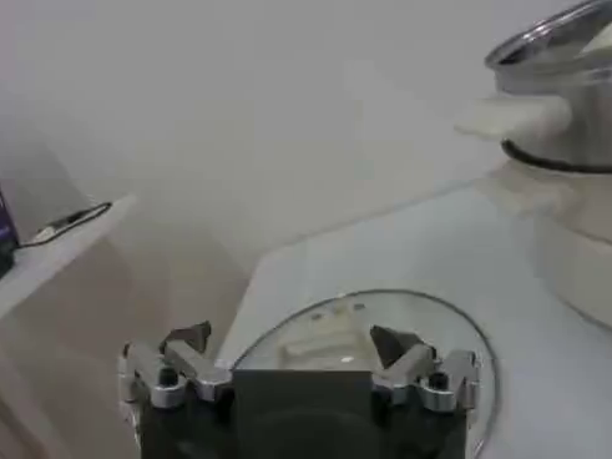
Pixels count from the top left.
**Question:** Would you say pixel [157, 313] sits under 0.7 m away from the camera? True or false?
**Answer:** False

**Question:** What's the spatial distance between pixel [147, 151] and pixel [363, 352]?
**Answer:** Approximately 0.570 m

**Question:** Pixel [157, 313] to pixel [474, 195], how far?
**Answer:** Approximately 0.684 m

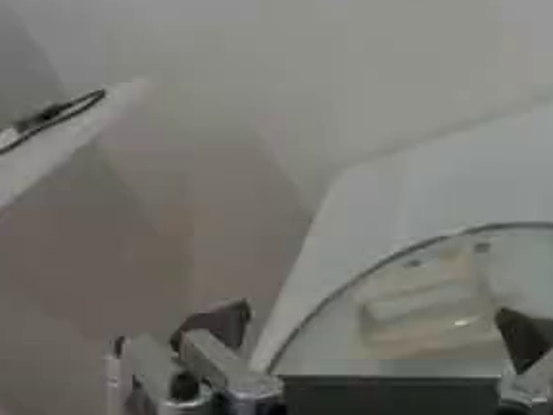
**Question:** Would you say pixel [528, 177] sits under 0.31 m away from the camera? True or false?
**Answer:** False

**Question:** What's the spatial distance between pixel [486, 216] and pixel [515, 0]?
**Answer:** Approximately 0.259 m

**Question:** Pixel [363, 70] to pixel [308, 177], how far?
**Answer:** Approximately 0.166 m

